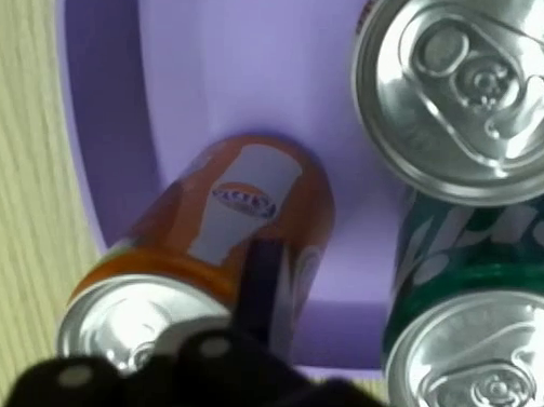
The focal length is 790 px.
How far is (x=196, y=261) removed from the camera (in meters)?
0.196

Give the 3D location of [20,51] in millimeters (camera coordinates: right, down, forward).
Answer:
(-91, -56, 296)

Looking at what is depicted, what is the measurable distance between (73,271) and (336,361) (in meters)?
0.115

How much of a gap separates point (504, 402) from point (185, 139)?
15.5 cm

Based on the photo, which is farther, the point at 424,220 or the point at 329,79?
the point at 329,79

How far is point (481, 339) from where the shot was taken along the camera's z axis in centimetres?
17.8

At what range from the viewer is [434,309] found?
177 millimetres

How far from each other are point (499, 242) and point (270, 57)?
0.386 ft

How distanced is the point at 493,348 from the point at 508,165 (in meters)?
0.045

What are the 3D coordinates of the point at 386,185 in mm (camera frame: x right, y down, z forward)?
(41, -7, 281)

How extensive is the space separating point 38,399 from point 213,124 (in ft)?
0.623

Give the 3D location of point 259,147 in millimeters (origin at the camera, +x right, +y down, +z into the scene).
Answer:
(-4, -19, 267)

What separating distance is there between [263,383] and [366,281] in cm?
19.7

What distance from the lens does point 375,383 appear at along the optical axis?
1.036ft

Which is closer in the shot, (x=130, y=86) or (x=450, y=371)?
(x=450, y=371)

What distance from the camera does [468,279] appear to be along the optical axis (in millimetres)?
177

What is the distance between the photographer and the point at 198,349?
11.4cm

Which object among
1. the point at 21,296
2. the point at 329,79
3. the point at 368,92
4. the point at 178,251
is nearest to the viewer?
the point at 368,92

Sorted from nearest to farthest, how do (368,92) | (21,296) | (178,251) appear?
1. (368,92)
2. (178,251)
3. (21,296)

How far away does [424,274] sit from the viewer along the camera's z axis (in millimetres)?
190

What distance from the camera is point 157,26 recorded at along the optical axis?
0.912 feet

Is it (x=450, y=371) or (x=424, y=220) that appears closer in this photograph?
(x=450, y=371)

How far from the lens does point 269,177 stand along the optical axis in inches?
9.78
